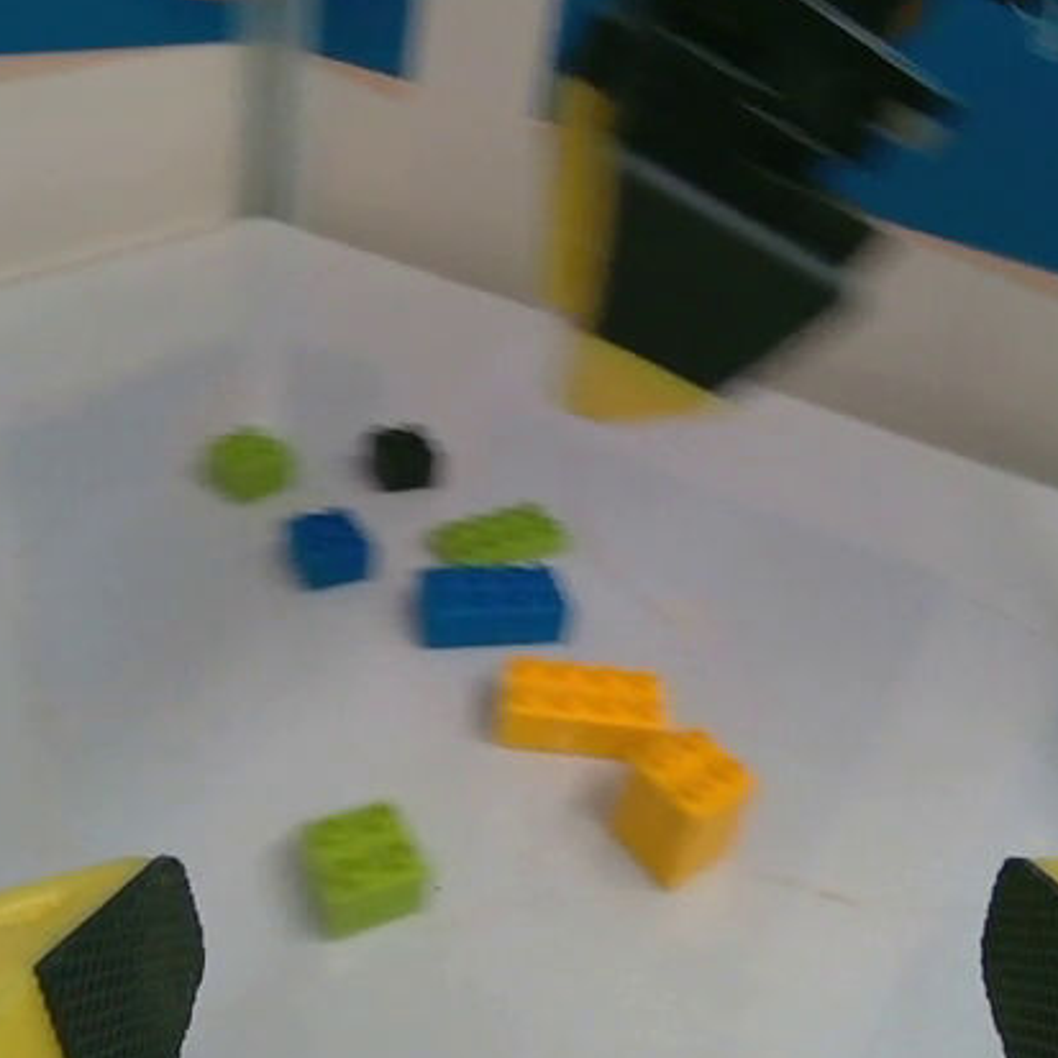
1. Jaw opening for the tiny black brick at (406, 454)?
A. 13.3 cm B. 4.0 cm C. 2.2 cm D. 7.3 cm
B. 4.0 cm
2. Which one is closer up, the small green brick at (365, 864) or the tiny black brick at (406, 454)?
A. the tiny black brick B. the small green brick
B. the small green brick
